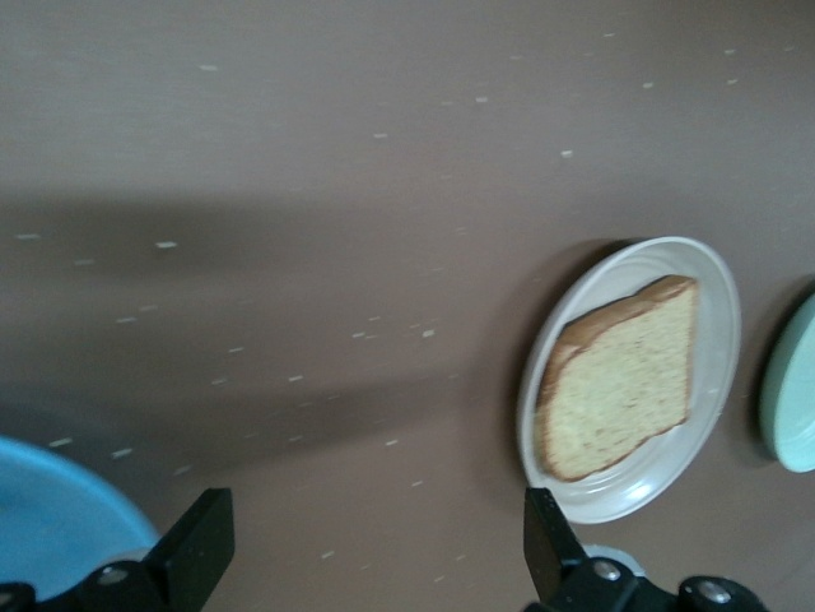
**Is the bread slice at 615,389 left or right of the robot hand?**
Right

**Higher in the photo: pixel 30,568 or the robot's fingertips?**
The robot's fingertips

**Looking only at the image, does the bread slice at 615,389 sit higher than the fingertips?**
Yes

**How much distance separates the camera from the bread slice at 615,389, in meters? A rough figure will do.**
0.32 meters

